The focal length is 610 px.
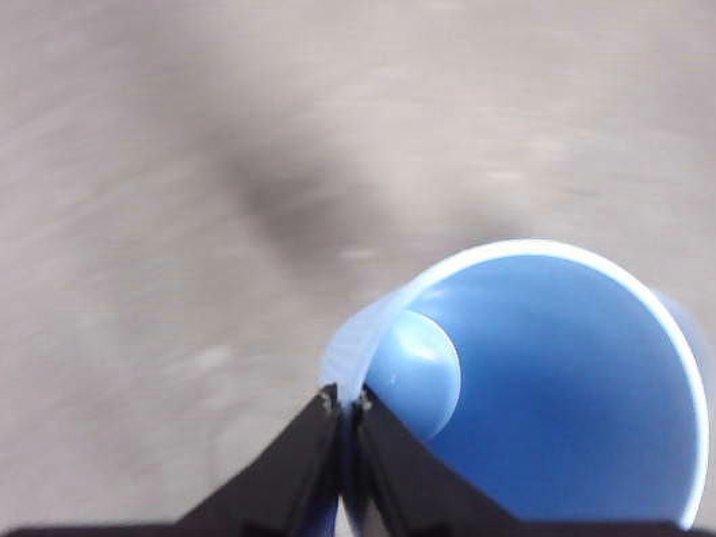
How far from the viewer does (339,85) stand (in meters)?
0.477

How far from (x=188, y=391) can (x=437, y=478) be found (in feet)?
1.142

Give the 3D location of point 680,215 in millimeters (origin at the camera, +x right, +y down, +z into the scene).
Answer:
(235, -38, 457)

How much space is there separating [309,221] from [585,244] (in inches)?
7.89

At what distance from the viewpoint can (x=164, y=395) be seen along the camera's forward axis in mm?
409

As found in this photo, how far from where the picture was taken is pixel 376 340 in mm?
119

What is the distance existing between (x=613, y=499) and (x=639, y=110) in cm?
40.8

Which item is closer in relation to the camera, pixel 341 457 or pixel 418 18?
pixel 341 457

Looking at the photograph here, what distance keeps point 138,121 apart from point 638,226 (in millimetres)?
377

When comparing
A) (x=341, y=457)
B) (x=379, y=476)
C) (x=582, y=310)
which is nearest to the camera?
(x=379, y=476)

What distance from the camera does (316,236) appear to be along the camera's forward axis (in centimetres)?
44.3

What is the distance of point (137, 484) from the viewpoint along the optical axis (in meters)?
0.393

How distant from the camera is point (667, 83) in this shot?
487mm

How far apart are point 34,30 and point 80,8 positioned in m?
0.039

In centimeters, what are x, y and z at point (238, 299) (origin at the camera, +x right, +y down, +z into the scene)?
(-8.4, 2.2, 42.9)

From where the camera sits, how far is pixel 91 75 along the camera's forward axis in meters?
0.472

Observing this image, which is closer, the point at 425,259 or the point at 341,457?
the point at 341,457

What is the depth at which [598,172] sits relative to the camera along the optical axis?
0.464 meters

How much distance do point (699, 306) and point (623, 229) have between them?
74 mm

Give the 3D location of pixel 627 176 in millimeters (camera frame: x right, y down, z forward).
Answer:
(200, -68, 464)

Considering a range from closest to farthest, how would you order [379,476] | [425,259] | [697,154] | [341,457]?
[379,476], [341,457], [425,259], [697,154]

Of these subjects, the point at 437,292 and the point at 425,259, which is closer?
the point at 437,292

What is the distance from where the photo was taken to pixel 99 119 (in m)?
0.462
